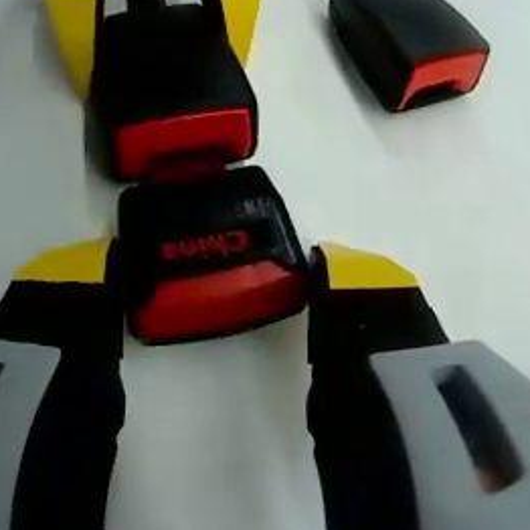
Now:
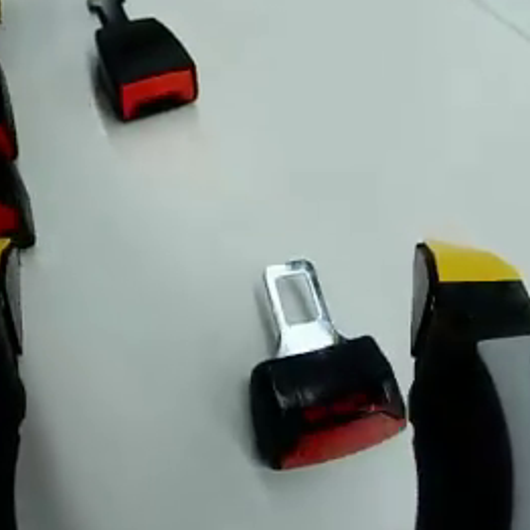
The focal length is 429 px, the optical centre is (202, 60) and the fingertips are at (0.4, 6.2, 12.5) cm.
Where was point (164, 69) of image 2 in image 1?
[460, 49]
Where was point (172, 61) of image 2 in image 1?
[464, 39]
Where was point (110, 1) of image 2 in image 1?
out of view
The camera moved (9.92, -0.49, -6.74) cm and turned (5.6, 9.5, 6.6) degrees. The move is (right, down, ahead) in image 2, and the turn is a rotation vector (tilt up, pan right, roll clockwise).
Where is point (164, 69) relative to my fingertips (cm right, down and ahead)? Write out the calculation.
Match in image 1: (460, 49)
Lens distortion: too large to triangulate
Depth by eye ≈ 23.7 cm
Right of the camera = (x − centre x) × depth ÷ focal length = (164 − 202) × 23.7 ÷ 429 = -2.1 cm
Down from the camera = (y − centre y) × depth ÷ focal length = (69 − 60) × 23.7 ÷ 429 = 0.5 cm
From the fingertips = (right, down, depth) − fingertips = (-2.1, 0.5, 23.7) − (0.4, 6.2, 12.5) = (-2.5, -5.7, 11.2) cm
Is that point where the fingertips would close? no
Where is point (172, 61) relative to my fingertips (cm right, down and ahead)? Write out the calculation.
Match in image 1: (464, 39)
Lens distortion: too large to triangulate
Depth by eye ≈ 24.1 cm
Right of the camera = (x − centre x) × depth ÷ focal length = (172 − 202) × 24.1 ÷ 429 = -1.7 cm
Down from the camera = (y − centre y) × depth ÷ focal length = (61 − 60) × 24.1 ÷ 429 = 0.1 cm
From the fingertips = (right, down, depth) − fingertips = (-1.7, 0.1, 24.1) − (0.4, 6.2, 12.5) = (-2.1, -6.1, 11.6) cm
Is that point where the fingertips would close? no
